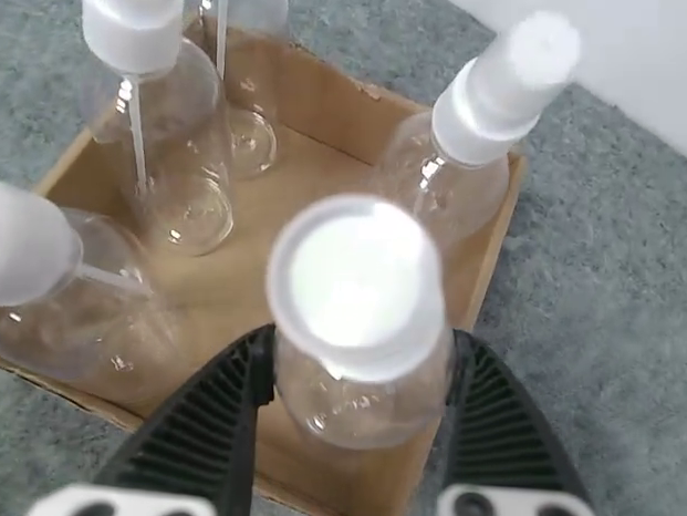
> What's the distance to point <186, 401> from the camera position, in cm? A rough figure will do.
10cm.
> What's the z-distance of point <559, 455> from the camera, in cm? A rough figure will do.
9cm.
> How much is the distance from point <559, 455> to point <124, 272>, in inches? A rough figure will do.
4in.
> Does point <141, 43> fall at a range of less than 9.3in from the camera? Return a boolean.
True
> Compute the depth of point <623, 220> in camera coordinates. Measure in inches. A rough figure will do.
10in.
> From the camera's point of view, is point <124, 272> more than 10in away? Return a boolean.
False
